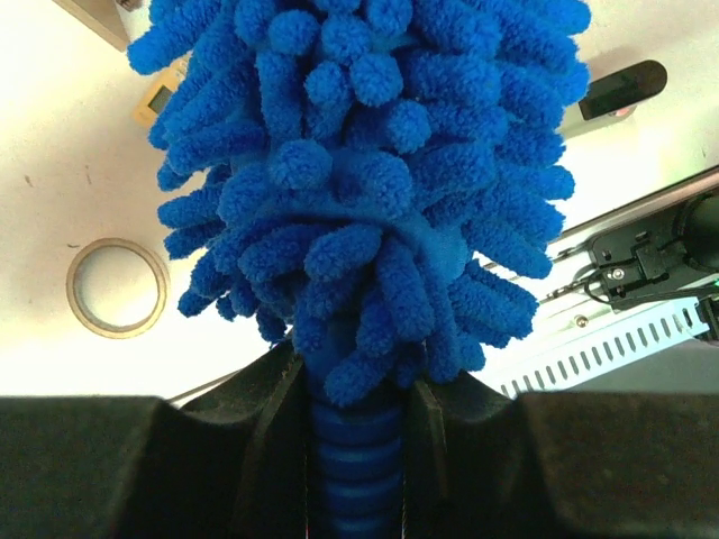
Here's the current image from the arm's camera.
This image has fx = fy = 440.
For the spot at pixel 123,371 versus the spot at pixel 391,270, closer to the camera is the spot at pixel 391,270.
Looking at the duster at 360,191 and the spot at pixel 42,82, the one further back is the spot at pixel 42,82.
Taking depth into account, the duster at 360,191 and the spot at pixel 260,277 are 0.03 m apart.
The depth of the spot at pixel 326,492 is 0.10 m.
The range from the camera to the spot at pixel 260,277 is 0.10 m.
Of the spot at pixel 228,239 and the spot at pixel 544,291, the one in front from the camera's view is the spot at pixel 228,239.
